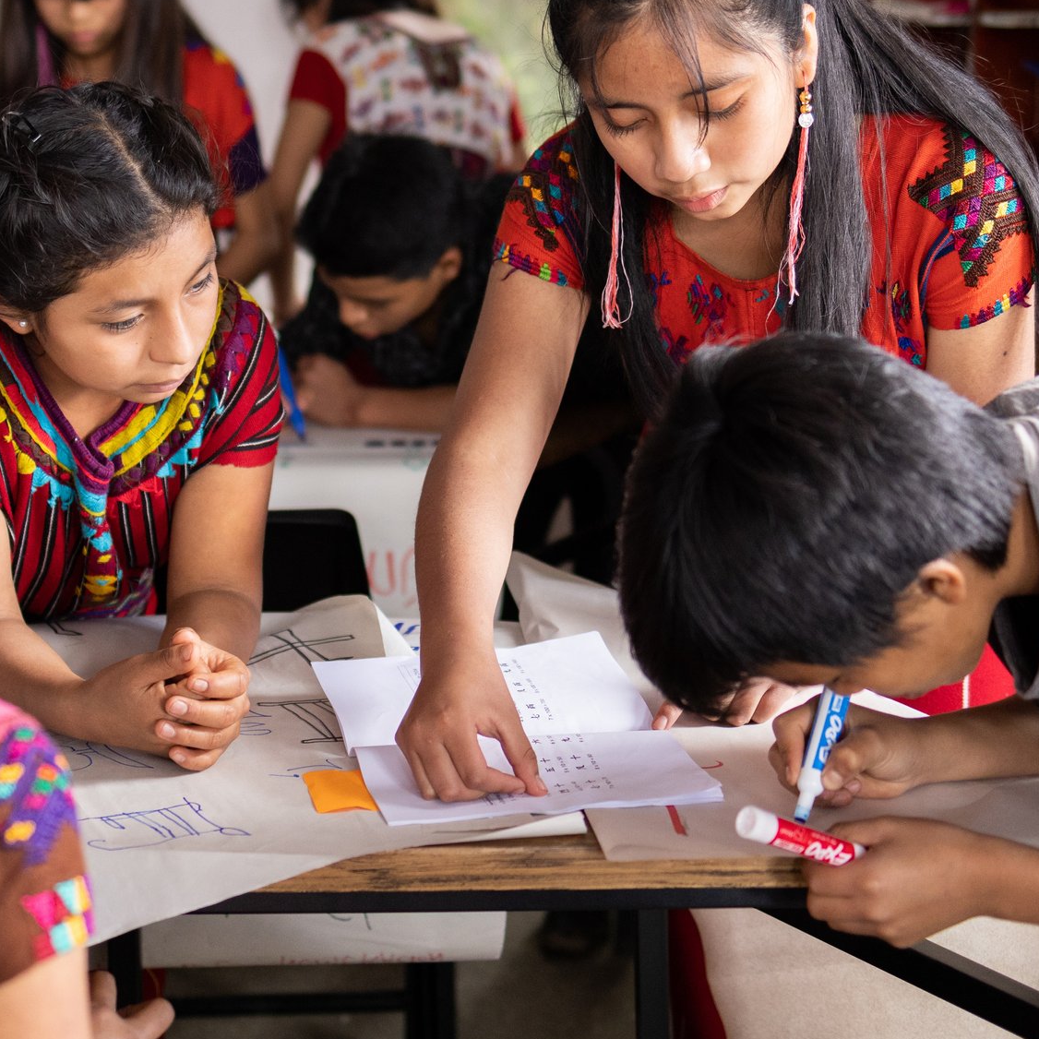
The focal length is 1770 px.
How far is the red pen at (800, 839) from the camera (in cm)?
104.5
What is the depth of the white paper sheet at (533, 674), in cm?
136.1
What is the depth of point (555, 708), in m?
1.284
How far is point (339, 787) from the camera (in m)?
1.188
